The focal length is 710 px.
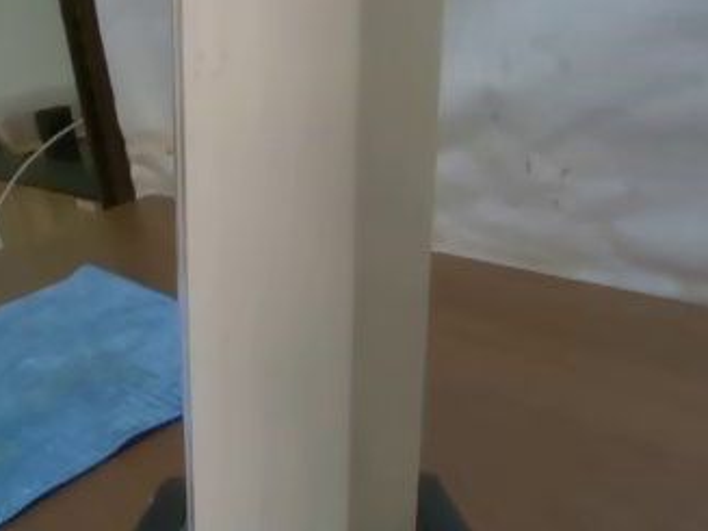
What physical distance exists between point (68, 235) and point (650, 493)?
671mm

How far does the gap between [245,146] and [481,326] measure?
1.411 ft

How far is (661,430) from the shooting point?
361mm

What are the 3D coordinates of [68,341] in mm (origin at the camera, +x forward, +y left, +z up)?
(533, 222, -59)

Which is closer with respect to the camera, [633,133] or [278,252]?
[278,252]

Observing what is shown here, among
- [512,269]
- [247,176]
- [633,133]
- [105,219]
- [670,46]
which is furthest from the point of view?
[105,219]

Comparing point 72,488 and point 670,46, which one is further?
point 670,46

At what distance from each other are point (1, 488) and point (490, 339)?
30.5 cm

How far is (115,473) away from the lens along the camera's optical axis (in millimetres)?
379

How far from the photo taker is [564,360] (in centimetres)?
42.8

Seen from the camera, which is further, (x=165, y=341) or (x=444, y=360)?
(x=165, y=341)

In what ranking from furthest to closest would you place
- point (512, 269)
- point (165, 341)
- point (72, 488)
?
point (512, 269)
point (165, 341)
point (72, 488)

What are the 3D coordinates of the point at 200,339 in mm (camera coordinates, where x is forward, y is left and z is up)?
(68, 15, -7)

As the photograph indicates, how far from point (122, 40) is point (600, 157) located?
2.025ft

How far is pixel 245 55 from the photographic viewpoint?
61 millimetres

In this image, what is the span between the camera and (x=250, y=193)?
0.207ft

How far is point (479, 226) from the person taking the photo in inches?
22.49

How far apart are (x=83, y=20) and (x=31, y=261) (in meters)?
0.339

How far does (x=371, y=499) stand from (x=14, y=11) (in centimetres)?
176.0

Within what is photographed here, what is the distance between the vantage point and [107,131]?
92.6 centimetres

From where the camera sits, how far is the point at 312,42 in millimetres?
60

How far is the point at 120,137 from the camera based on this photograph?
932mm

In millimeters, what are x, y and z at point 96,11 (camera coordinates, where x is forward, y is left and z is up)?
(876, 329, 323)
